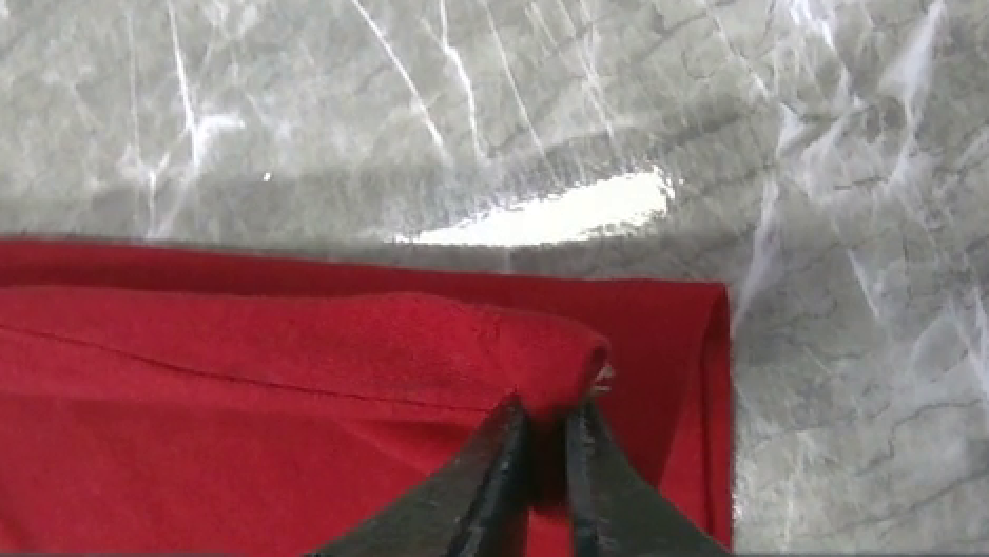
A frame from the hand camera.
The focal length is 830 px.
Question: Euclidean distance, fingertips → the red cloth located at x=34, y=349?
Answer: Approx. 7.7 inches.

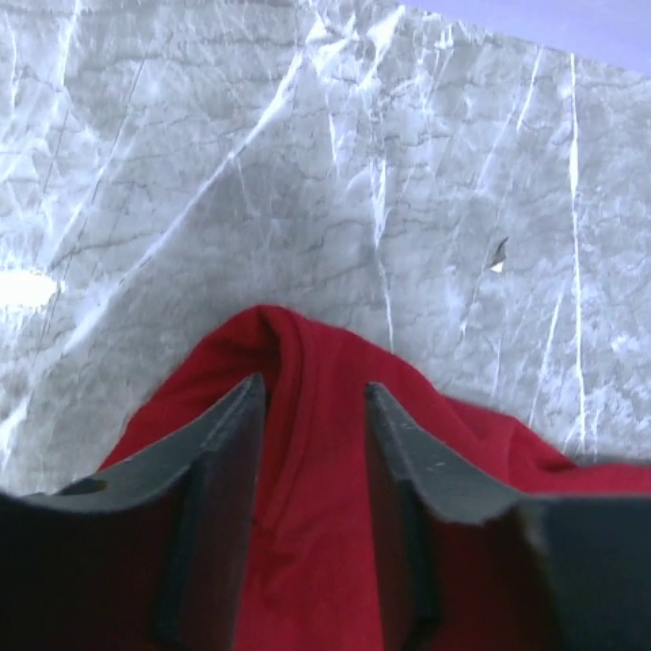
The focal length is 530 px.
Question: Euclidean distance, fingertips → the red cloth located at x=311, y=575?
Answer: Approx. 3.5 inches.

